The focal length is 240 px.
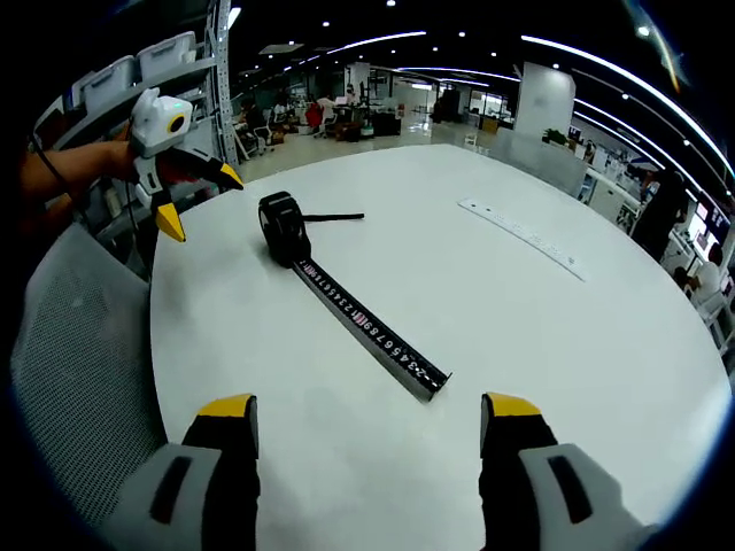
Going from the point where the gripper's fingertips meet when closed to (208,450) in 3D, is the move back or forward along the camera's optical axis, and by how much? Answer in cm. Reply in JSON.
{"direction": "back", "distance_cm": 7.2}

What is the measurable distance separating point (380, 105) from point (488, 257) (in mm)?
5657

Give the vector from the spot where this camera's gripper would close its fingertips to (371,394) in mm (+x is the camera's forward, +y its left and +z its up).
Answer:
(69, 4, -35)

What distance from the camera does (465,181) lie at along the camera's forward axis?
0.587m

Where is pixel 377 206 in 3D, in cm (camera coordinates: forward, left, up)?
(44.3, -1.0, 14.5)

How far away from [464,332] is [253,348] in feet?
0.729

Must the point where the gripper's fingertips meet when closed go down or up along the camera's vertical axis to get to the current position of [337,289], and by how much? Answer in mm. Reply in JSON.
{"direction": "up", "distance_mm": 54}

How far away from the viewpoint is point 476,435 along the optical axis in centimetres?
16.3

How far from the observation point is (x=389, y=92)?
4.396 meters

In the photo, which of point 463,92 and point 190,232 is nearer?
point 190,232

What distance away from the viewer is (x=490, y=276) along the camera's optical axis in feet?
1.010

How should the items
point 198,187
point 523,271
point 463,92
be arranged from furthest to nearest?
1. point 463,92
2. point 198,187
3. point 523,271

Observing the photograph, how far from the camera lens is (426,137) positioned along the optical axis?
4030 mm

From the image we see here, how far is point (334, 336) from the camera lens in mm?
236

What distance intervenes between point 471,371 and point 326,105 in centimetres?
573.0

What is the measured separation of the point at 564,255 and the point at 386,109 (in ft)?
18.348

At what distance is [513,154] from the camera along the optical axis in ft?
2.735

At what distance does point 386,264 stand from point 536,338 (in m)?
0.215

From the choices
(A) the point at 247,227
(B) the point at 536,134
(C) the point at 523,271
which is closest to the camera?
(C) the point at 523,271

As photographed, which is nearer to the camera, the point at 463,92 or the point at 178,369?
the point at 178,369

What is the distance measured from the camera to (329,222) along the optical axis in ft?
1.305

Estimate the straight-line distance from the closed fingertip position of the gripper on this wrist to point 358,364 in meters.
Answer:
0.093

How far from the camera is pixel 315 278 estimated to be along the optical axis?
0.935ft

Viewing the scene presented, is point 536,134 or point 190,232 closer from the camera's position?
point 190,232

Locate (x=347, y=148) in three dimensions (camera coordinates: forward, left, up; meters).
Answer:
(3.682, 0.415, 2.288)

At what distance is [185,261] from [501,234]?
22.06 inches

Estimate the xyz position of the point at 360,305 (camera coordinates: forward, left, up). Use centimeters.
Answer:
(24.8, 1.2, -2.4)
